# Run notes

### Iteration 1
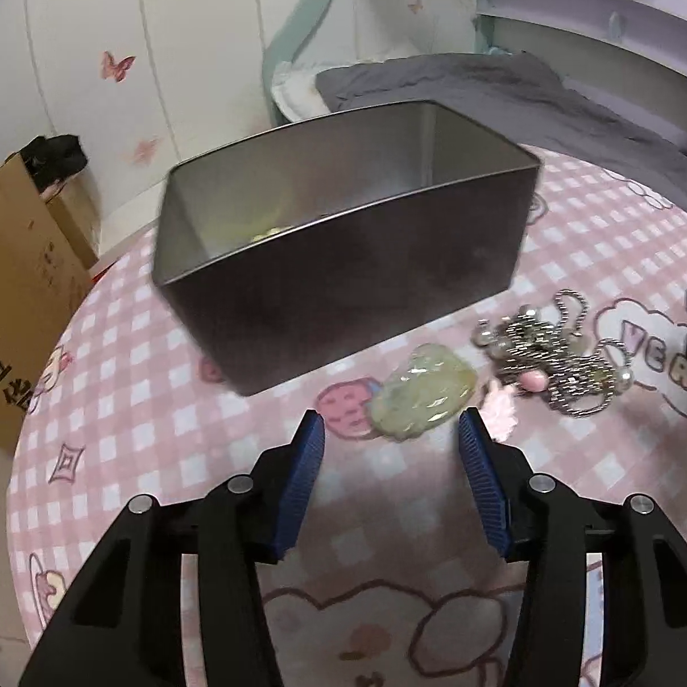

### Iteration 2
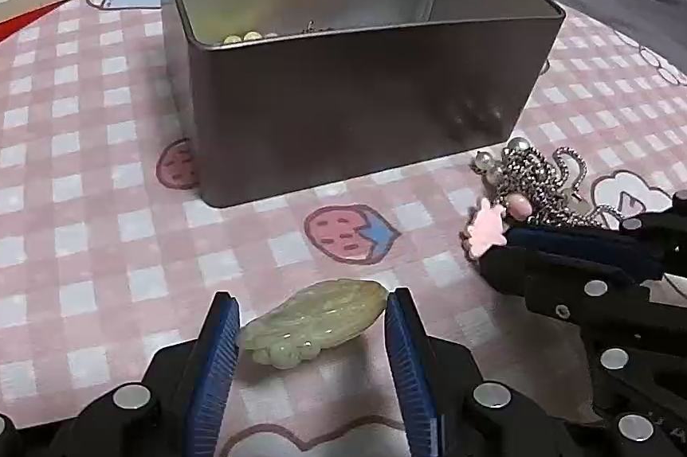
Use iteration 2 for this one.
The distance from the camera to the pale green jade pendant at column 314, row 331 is 11.4 centimetres.
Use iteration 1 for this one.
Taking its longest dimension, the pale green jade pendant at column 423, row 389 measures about 4.2 centimetres.
